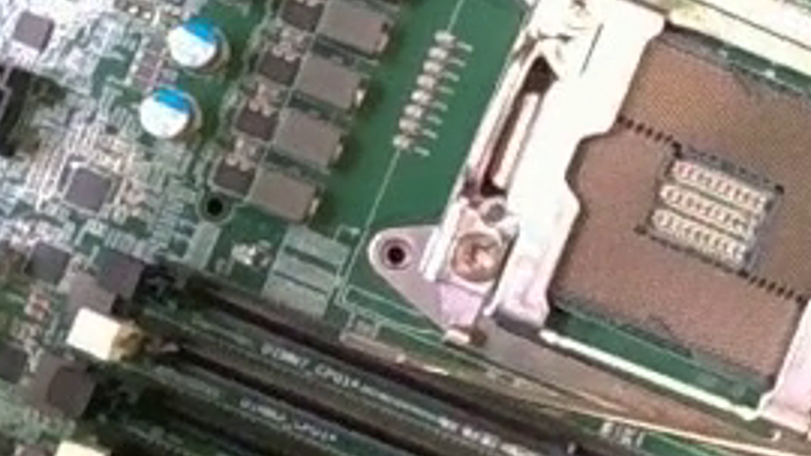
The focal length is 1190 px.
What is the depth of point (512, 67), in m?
0.20
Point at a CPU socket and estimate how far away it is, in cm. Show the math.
Location: (698, 235)
Edge pixels: (617, 417), (792, 2)
Apparent span = sqrt((792 - 617)^2 + (417 - 2)^2) = 450 px
Physical span: about 7.9 cm
Depth = focal length * physical span / apparent span = 1190 * 7.9 / 450 = 20.9 cm
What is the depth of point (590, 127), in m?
0.20
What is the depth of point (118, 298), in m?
0.20
